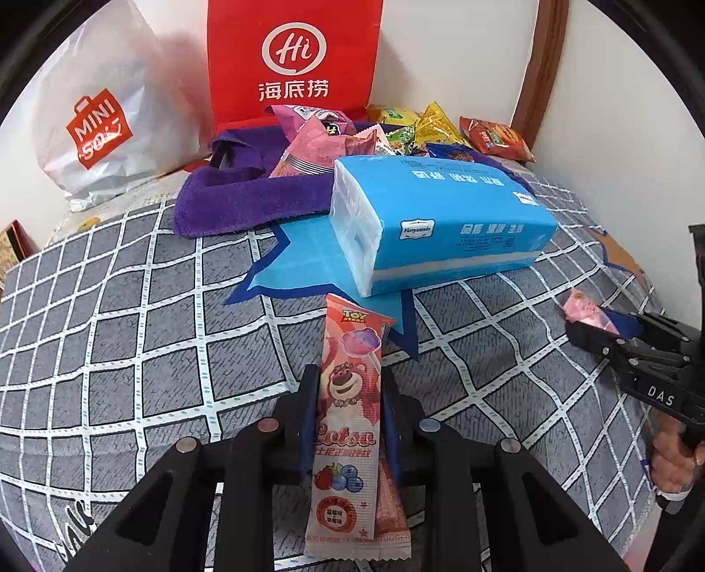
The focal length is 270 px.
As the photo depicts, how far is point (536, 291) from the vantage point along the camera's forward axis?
0.585ft

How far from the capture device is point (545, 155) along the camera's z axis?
0.470 metres

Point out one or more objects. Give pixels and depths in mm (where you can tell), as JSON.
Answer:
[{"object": "blue tissue pack", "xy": [441, 225], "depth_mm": 127}, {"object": "checked bedspread", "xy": [109, 335]}, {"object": "long strawberry lollipop sachet", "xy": [350, 423], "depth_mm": 90}, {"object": "purple cloth", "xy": [237, 198], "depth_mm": 171}]

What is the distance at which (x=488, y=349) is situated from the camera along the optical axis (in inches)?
5.55

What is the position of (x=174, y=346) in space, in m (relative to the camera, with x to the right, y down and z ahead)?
(-0.094, 0.023, 0.125)

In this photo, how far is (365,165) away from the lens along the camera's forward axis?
0.498ft

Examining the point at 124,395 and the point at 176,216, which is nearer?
the point at 124,395

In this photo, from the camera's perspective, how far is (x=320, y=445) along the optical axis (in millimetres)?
84

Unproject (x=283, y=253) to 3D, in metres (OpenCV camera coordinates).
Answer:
(-0.043, -0.035, 0.178)

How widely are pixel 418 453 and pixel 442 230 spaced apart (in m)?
0.107

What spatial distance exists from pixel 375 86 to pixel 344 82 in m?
0.147

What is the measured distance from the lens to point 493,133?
16.98 inches

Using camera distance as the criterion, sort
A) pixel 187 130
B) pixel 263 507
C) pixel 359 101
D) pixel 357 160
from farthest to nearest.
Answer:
pixel 359 101 > pixel 187 130 > pixel 357 160 > pixel 263 507

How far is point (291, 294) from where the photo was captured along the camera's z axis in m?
0.155

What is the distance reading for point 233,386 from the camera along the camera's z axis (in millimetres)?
116

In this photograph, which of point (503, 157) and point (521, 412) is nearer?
point (521, 412)

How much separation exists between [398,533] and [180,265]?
0.196 meters

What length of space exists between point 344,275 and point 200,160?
0.315 m
